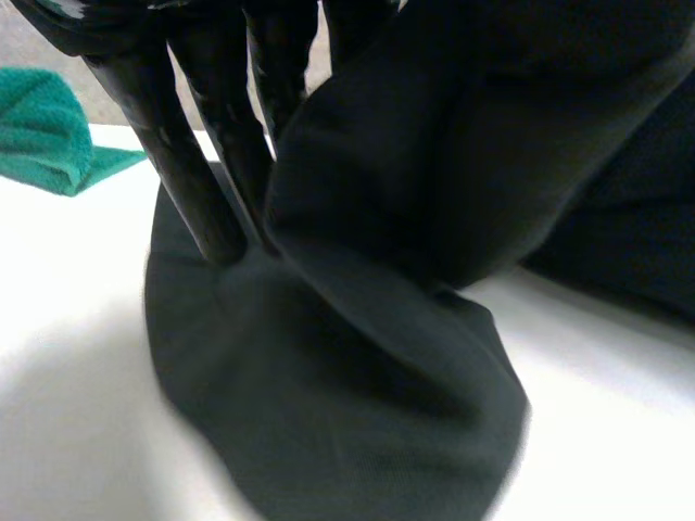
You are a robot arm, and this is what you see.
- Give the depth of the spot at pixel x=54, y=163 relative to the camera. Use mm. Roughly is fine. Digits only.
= 287
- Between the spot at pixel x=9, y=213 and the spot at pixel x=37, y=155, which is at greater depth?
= spot at pixel x=37, y=155
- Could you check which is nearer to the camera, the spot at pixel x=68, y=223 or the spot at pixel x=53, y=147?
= spot at pixel x=68, y=223
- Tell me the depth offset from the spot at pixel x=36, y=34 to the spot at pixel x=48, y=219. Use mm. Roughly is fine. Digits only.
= -251
